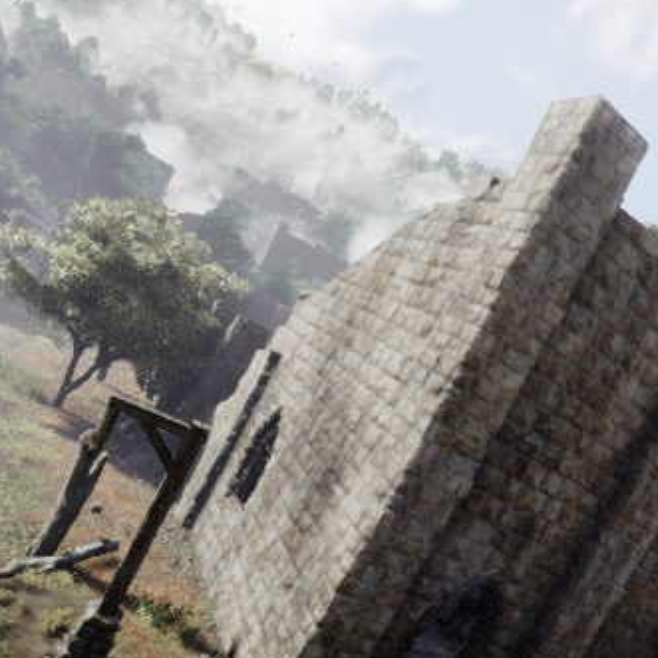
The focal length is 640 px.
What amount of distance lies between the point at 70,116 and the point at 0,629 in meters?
60.1

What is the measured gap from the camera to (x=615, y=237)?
10953mm

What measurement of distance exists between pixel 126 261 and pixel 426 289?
15.0m

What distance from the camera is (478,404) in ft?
33.8

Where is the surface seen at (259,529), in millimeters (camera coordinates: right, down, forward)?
(-1594, 4775, 14952)

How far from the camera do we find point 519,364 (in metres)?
10.4

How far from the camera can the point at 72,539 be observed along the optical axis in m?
15.6

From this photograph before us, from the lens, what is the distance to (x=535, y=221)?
10.0 metres

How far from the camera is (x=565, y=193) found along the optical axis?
10.1 meters

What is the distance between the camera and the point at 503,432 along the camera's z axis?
1102cm

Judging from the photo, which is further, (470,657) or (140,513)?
(140,513)

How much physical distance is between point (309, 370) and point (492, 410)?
7.17 metres

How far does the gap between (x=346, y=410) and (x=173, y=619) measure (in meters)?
5.73

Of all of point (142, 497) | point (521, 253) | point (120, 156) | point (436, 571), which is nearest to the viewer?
point (521, 253)

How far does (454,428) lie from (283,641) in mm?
4901

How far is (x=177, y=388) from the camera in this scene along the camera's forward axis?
2852 centimetres

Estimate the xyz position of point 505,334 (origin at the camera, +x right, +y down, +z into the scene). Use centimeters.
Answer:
(292, 11, 1022)

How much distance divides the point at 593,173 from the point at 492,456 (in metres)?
5.03

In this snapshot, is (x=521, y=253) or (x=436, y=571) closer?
(x=521, y=253)

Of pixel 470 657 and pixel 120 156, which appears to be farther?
pixel 120 156

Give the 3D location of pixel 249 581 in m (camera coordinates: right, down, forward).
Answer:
(-1.75, 5.69, 14.07)

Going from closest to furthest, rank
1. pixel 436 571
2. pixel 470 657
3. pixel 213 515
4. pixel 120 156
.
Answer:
1. pixel 436 571
2. pixel 470 657
3. pixel 213 515
4. pixel 120 156

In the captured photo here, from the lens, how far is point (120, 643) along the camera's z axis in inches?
484
